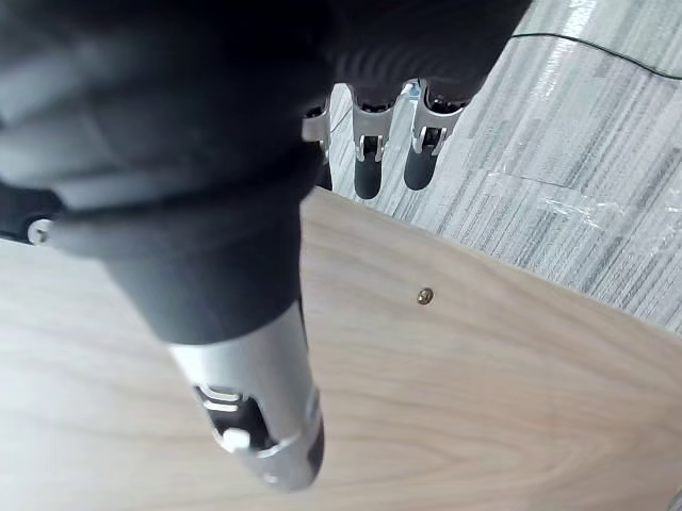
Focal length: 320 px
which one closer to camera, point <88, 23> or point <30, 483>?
point <88, 23>
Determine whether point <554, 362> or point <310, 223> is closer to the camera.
point <310, 223>
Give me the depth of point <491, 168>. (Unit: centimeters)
86.7
